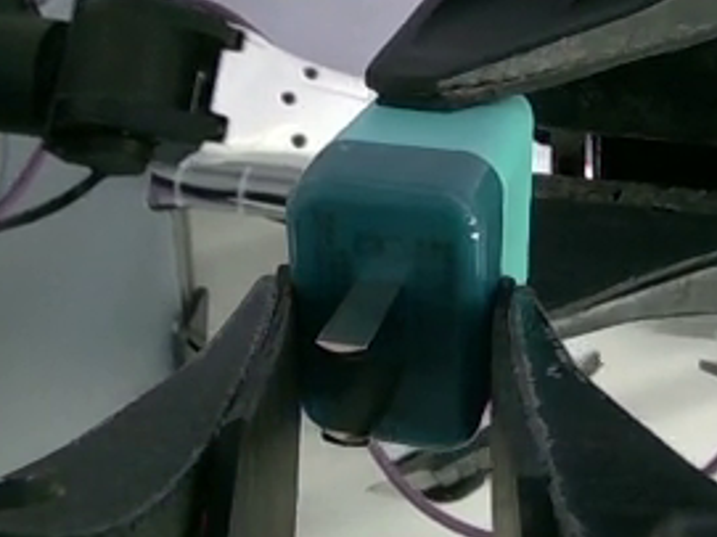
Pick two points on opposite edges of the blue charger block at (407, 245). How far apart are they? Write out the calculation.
True size ≈ 4.6 cm
Endpoints: (400, 442), (412, 111)
Apparent size = √((412 − 400)² + (442 − 111)²) = 331 px
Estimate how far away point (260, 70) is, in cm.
51.0
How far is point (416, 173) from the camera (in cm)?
13.4
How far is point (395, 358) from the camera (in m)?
0.134
